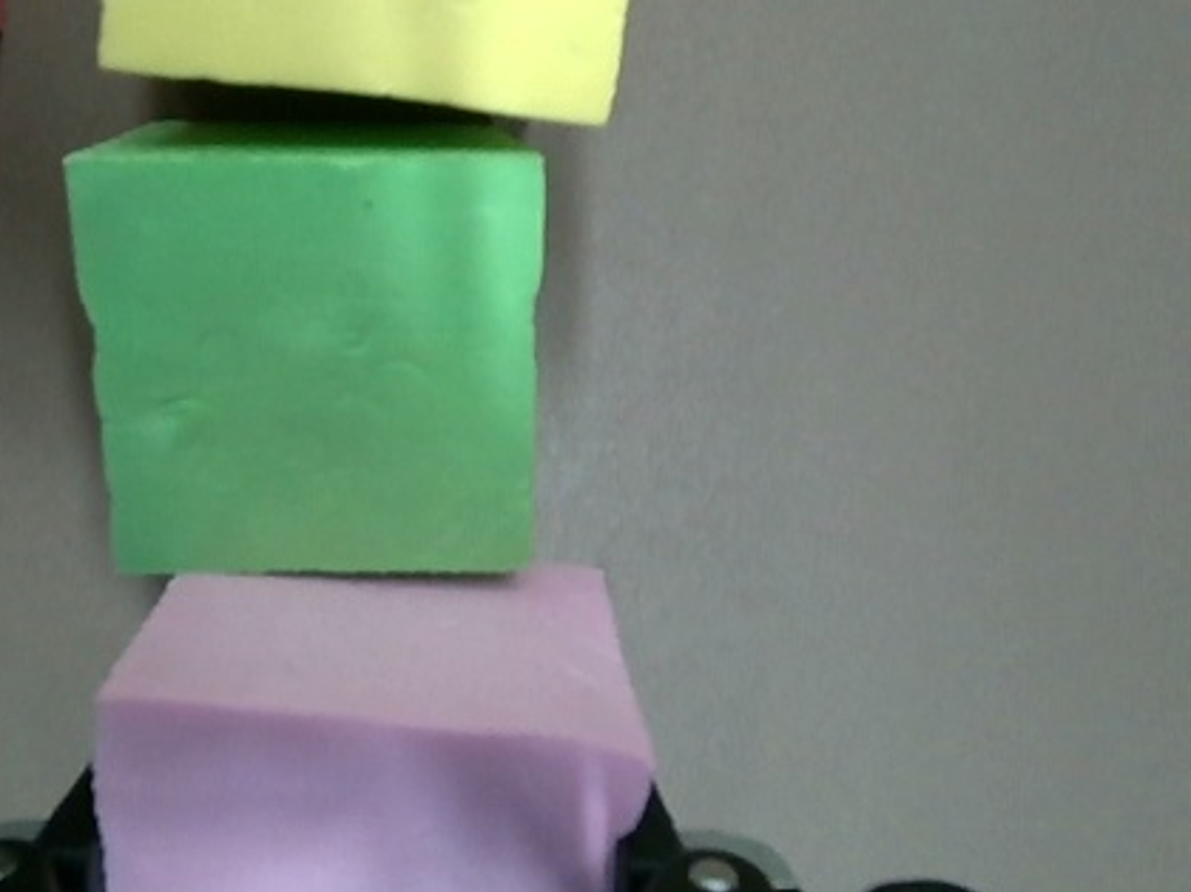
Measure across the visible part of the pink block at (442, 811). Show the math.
Physical size: about 6.3 cm
Opposite edges: (100, 811), (640, 811)
Apparent size = 640 - 100 = 540 px
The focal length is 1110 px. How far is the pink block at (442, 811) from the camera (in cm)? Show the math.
Distance from the camera = focal length * physical size / apparent size = 1110 * 6.3 / 540 = 12.9 cm
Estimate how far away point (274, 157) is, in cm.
13.6
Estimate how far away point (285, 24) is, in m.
0.13
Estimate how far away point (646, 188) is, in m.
0.20
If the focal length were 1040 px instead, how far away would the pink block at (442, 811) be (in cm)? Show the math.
Distance from the camera = focal length * physical size / apparent size = 1040 * 6.3 / 540 = 12.1 cm
